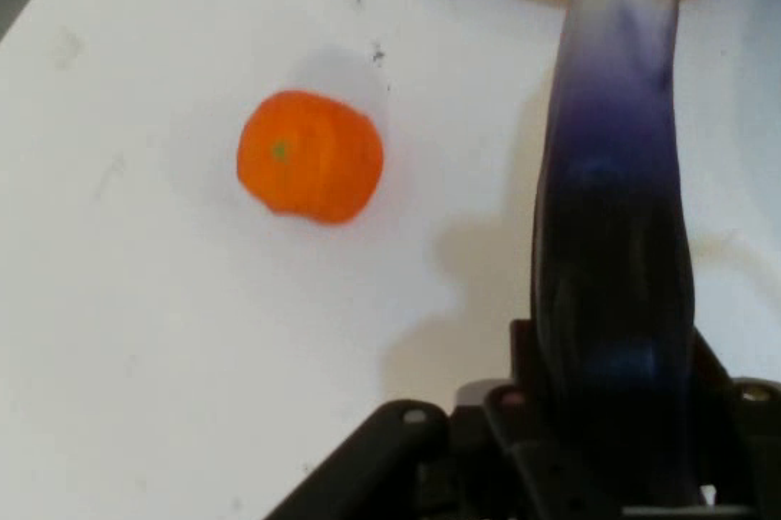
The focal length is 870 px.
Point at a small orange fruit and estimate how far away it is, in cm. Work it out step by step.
Pixel: (312, 155)
Opposite edges: (239, 139), (381, 172)
Apparent span = √((381 - 239)² + (172 - 139)²) = 146 px
Physical span ≈ 6.7 cm
Distance = focal length · physical span / apparent span = 870 · 6.7 / 146 = 39.9 cm
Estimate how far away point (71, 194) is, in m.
0.467
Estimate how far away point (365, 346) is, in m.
0.414
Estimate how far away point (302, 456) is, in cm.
41.7
